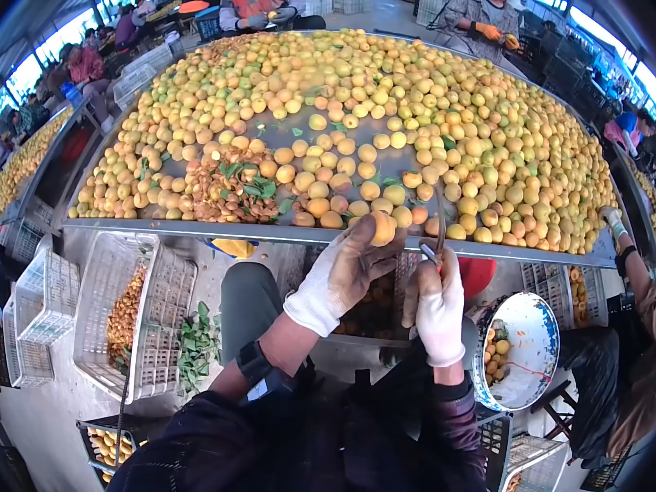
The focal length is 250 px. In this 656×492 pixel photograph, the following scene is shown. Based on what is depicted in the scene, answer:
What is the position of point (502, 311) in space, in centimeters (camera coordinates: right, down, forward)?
(57.8, 21.2, 66.3)

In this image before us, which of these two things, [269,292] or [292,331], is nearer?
[292,331]

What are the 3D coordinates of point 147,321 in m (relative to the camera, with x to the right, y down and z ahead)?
(-0.528, 0.220, 0.573)

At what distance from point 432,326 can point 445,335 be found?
0.021m

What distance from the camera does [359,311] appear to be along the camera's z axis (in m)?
0.815

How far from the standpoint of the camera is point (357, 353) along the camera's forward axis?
0.782 metres

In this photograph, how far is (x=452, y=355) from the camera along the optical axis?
0.799ft

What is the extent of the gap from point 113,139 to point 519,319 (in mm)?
1543

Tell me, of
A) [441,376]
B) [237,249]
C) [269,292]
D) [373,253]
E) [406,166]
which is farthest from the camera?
[237,249]

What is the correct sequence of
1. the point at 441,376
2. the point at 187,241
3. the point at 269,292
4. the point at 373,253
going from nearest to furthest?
the point at 441,376, the point at 373,253, the point at 269,292, the point at 187,241

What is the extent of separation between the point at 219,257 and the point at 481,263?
3.232 feet

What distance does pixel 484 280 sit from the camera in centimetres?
79.0

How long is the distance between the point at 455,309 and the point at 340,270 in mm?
135

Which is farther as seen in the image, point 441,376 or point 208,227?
point 208,227

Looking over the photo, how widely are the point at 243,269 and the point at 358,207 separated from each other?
0.820ft

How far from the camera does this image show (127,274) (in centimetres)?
81.9

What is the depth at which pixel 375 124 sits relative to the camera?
0.643 meters

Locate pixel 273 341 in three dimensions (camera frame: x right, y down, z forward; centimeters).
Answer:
(-6.2, 10.9, 27.0)

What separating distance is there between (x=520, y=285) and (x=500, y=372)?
456mm

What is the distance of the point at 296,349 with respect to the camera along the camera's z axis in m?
0.270

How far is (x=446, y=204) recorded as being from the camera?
52.7 centimetres

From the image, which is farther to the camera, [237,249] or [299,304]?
[237,249]

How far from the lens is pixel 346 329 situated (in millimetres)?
789
